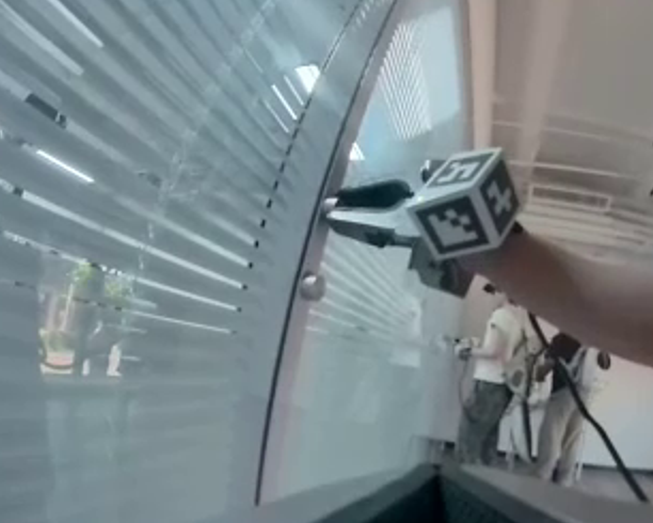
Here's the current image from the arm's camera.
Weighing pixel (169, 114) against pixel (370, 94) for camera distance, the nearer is pixel (169, 114).
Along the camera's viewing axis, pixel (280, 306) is 385 mm out.
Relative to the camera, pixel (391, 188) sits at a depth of 364 mm.
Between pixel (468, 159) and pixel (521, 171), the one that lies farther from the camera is pixel (521, 171).
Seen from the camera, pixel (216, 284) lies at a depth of 308 mm.
